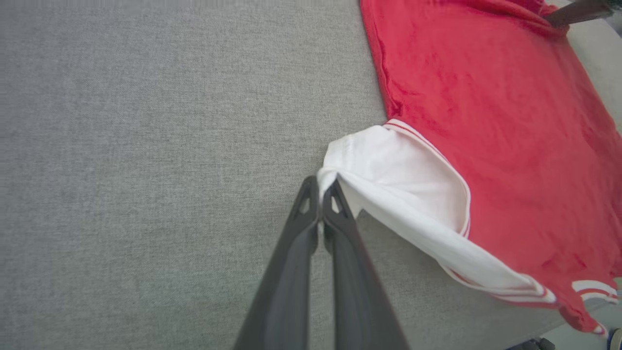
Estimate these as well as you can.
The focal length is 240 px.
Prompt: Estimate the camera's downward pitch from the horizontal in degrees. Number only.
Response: 72

